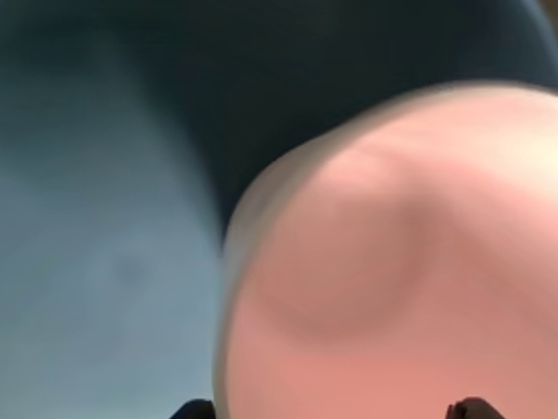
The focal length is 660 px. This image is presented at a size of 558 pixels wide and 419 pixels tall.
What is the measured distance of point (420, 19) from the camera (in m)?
0.15

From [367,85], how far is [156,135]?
0.172 ft

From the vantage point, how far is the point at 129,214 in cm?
15.9

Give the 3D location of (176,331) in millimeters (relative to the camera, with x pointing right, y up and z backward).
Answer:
(-25, -31, -167)

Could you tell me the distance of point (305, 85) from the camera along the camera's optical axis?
160 mm

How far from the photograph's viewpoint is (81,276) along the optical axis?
15.9 centimetres

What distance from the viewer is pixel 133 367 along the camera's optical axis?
0.17 metres

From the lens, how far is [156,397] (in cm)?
16.9

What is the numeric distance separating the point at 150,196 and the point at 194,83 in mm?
29

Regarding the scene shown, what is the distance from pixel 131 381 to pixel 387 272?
0.07 metres

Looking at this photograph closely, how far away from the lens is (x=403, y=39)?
155mm

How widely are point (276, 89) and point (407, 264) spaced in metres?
0.05

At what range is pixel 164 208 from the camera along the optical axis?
0.526ft

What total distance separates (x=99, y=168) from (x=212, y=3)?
1.83 inches

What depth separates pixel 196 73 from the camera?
0.16 meters

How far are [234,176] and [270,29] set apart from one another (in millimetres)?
36

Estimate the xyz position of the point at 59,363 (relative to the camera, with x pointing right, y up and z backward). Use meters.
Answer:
(-0.052, -0.037, -0.162)

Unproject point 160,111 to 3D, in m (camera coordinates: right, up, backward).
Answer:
(-0.028, 0.023, -0.157)
